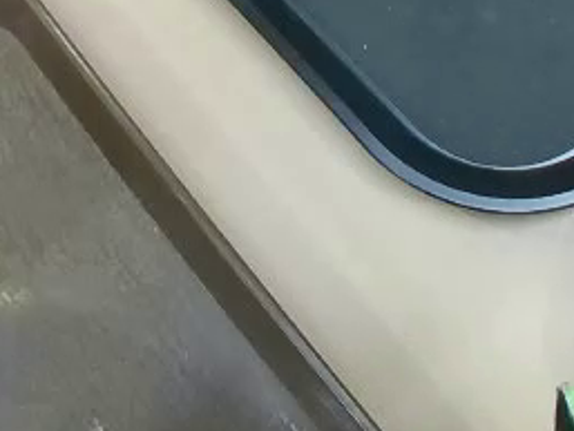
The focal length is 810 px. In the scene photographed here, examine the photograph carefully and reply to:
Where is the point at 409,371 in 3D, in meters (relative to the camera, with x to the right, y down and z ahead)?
(0.037, 0.047, 0.239)

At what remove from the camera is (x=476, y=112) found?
9.45 inches

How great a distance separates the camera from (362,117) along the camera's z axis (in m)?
0.246

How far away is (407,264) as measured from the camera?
0.242m

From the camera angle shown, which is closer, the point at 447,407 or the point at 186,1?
the point at 447,407

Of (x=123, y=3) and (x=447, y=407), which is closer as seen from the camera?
(x=447, y=407)

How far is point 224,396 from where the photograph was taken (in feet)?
0.804

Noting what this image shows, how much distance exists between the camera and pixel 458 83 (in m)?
0.242

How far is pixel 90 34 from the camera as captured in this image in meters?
0.266

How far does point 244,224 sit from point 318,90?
48mm

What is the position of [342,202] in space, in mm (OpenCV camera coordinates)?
(17, -4, 247)

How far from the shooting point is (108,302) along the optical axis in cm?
25.4

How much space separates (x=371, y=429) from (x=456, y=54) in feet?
0.380

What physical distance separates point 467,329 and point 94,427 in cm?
12.2

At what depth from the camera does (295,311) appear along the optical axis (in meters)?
0.248

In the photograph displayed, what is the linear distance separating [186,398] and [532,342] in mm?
107

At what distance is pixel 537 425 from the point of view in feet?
0.758

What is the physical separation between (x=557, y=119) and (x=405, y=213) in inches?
2.15

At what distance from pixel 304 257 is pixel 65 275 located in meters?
0.078

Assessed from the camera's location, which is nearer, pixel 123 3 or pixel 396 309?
pixel 396 309

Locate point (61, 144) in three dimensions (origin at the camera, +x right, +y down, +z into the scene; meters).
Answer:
(-0.075, -0.023, 0.262)
